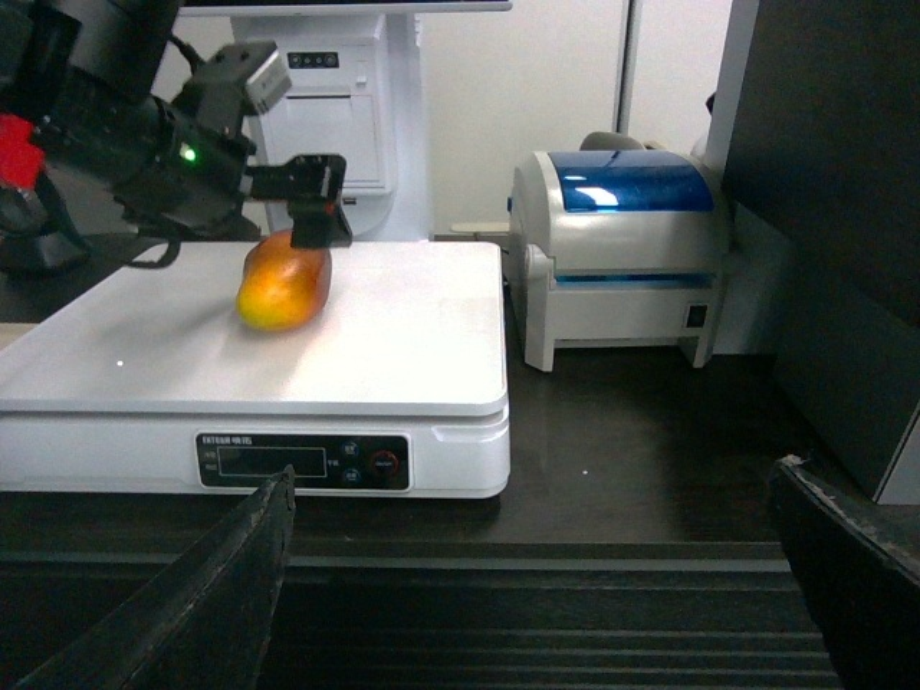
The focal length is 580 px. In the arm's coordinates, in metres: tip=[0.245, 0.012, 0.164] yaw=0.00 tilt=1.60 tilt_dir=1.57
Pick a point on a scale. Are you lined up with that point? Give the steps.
Scale: pixel (141, 391)
Spot straight below the gripper: below the image
Offset right in the image ≈ -0.215 m
Offset up in the image ≈ 0.223 m
Image right, in the arm's axes = (cos(yaw), sin(yaw)) = (cos(0.00), sin(0.00)) = (1.000, 0.000)
Image up, in the arm's axes = (-sin(yaw), cos(yaw)) = (0.000, 1.000)
Move = offset right × image right + offset up × image up = -0.215 × (1.000, 0.000) + 0.223 × (0.000, 1.000) = (-0.215, 0.223) m
New position = tip + move = (0.245, 0.012) + (-0.215, 0.223) = (0.030, 0.235) m
Length of the move = √((-0.215)² + 0.223²) = 0.310 m
Lined up (within 0.02 m)? 0.310 ≥ 0.02, so no
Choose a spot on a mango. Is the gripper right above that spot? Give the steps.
Mango: pixel (282, 293)
Spot straight below the gripper: below the image
Offset right in the image ≈ -0.141 m
Offset up in the image ≈ 0.289 m
Image right, in the arm's axes = (cos(yaw), sin(yaw)) = (cos(0.00), sin(0.00)) = (1.000, 0.000)
Image up, in the arm's axes = (-sin(yaw), cos(yaw)) = (0.000, 1.000)
Move = offset right × image right + offset up × image up = -0.141 × (1.000, 0.000) + 0.289 × (0.000, 1.000) = (-0.141, 0.289) m
New position = tip + move = (0.245, 0.012) + (-0.141, 0.289) = (0.104, 0.301) m
Length of the move = √((-0.141)² + 0.289²) = 0.322 m
Lined up (within 0.02 m)? 0.322 ≥ 0.02, so no
